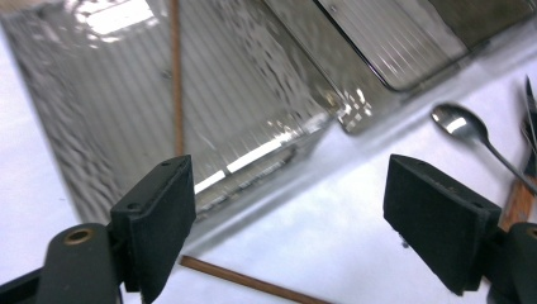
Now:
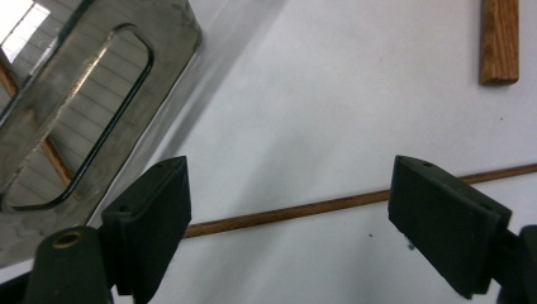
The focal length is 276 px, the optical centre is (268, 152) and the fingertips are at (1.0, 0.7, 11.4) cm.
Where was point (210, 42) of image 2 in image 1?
[315, 156]
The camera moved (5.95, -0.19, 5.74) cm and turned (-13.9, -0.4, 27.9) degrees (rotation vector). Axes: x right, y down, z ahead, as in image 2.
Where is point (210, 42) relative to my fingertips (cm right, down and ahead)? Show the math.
Same point in image 1: (315, 156)
Lens distortion: small
With the camera's turn undone = (315, 156) rotated by (13.9, 0.4, -27.9) degrees = (298, 66)
Disparity in x = 298 - 210 = 88 px
Pixels from centre = 298 - 268 = 30 px
Depth = (focal length · move right - pixels from centre · move ahead) / disparity = (276 · 5.95 - 30 · 5.74) / 88 = (1642.2 - 172.2) / 88 = 1470 / 88 = 16.7 cm
Right of the camera = (x - centre x) · depth / focal length = (210 - 268) · 16.7 / 276 = -3.5 cm
Down from the camera = (y - centre y) · depth / focal length = (42 - 152) · 16.7 / 276 = -6.7 cm
Offset = (right, down, depth) - fingertips = (-3.5, -6.7, 16.7) - (1.0, 0.7, 11.4) = (-4.5, -7.4, 5.3) cm
Is that point where the fingertips would close? no
